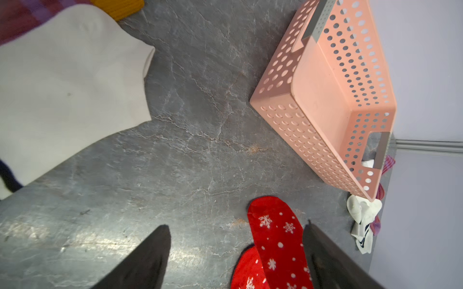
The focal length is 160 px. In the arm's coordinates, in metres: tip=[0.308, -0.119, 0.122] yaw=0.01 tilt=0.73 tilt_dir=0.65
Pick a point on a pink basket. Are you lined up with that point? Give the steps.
Pink basket: at (323, 98)
Where the gripper would land if lowered vertically: (178, 185)
Offset right in the picture ~ 0.286 m
Offset up in the picture ~ 0.117 m
Picture right, in the arm's axes = (cos(yaw), sin(yaw)) = (cos(0.01), sin(0.01)) = (1.000, 0.010)
Picture up, in the arm's axes = (-sin(yaw), cos(yaw)) = (-0.010, 1.000)
Move = offset right * picture right + offset up * picture up = 0.286 * (1.000, 0.010) + 0.117 * (-0.010, 1.000) = (0.285, 0.120) m
New position = tip + move = (0.308, -0.119) + (0.285, 0.120) = (0.593, 0.001) m
Distance to move = sqrt(0.285**2 + 0.120**2) = 0.309 m
Lined up (within 0.02 m)? 0.309 >= 0.02, so no
